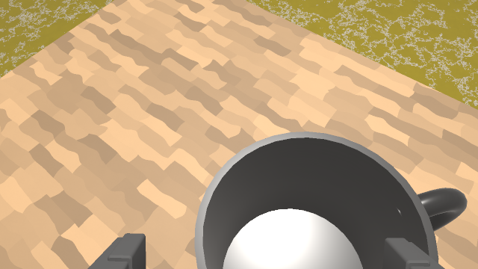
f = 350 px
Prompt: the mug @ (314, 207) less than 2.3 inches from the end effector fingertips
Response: No.

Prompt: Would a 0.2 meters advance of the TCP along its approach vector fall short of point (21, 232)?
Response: No.

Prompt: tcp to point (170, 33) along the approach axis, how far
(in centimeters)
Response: 22.0 centimeters.

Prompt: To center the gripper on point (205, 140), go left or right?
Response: Left.

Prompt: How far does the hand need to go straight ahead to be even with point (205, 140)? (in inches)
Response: 5.7 inches.

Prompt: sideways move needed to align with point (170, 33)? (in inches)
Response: Left: 2.7 inches.

